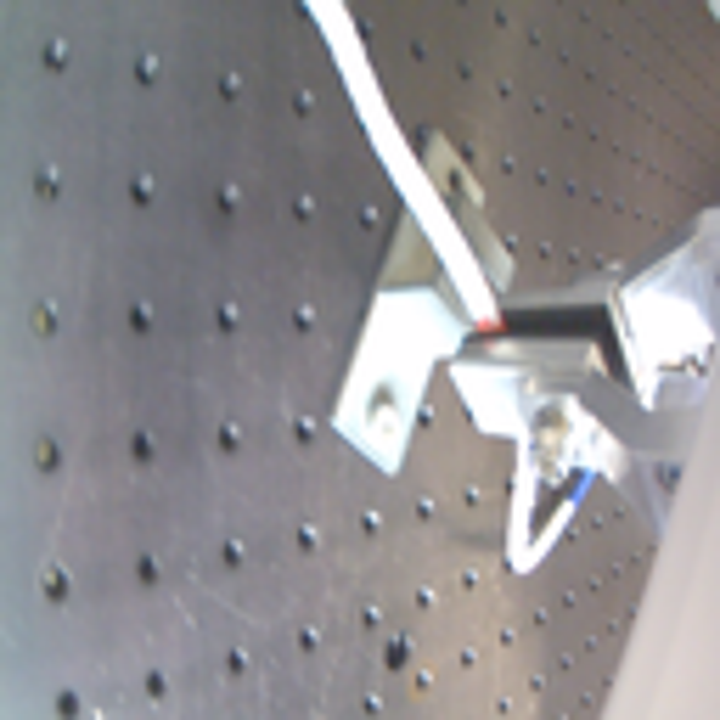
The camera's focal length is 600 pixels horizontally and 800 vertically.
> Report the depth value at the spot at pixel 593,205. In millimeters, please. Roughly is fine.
272 millimetres
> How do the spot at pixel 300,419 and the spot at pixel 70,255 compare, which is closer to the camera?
the spot at pixel 70,255
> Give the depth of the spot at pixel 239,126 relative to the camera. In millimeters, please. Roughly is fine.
158 millimetres
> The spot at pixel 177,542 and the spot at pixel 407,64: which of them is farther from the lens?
the spot at pixel 407,64
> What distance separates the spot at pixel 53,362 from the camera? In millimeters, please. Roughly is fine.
129 millimetres
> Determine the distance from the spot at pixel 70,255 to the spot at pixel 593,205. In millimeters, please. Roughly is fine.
235 millimetres
